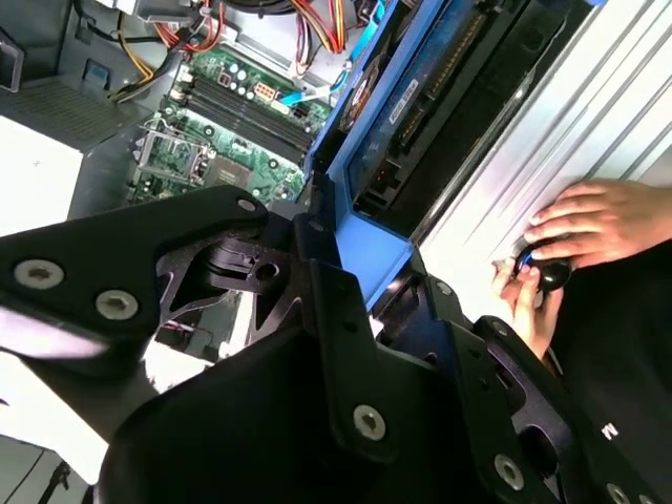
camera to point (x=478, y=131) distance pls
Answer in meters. 0.123
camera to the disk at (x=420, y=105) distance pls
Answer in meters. 0.123
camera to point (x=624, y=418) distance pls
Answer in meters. 0.590
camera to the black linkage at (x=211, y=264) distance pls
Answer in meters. 0.102
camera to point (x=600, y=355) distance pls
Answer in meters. 0.612
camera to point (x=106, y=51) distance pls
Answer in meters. 0.405
